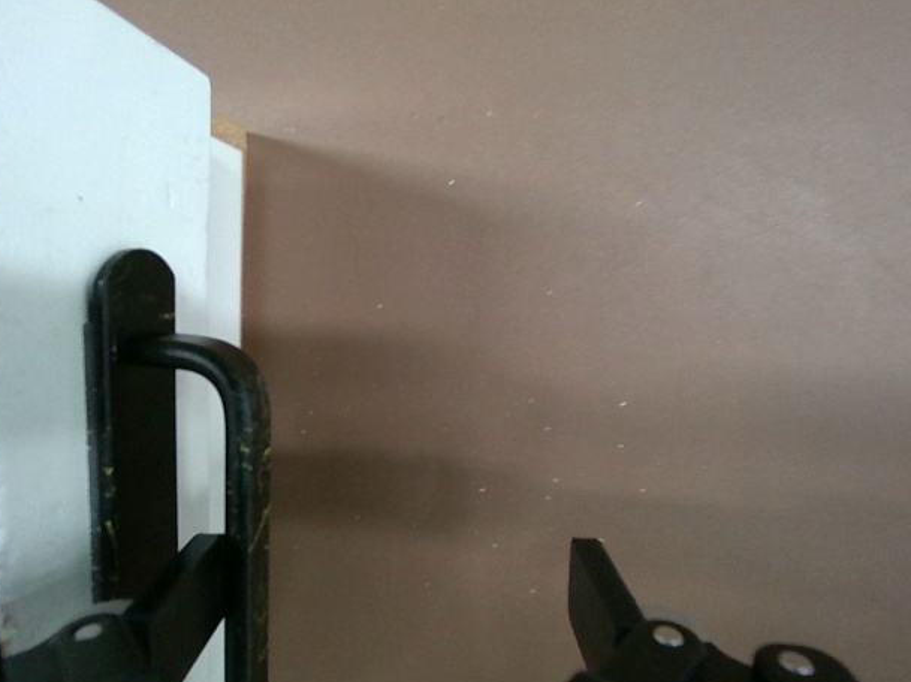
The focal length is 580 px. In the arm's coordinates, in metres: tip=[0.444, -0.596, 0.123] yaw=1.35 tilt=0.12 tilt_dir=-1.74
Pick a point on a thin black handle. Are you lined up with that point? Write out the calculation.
Thin black handle: pixel (247, 435)
Where the gripper would land: (447, 449)
Offset right in the picture ~ -0.031 m
Offset up in the picture ~ 0.045 m
Picture right, in the arm's axes = (cos(yaw), sin(yaw)) = (cos(1.35), sin(1.35)) = (0.219, 0.976)
Picture up, in the arm's axes = (-sin(yaw), cos(yaw)) = (-0.976, 0.219)
Move = offset right * picture right + offset up * picture up = -0.031 * (0.219, 0.976) + 0.045 * (-0.976, 0.219) = (-0.051, -0.020) m
Goal = tip + move = (0.444, -0.596) + (-0.051, -0.020) = (0.393, -0.616) m
Length of the move = sqrt((-0.051)**2 + (-0.020)**2) = 0.055 m
Lined up (within 0.02 m)? 0.055 >= 0.02, so no
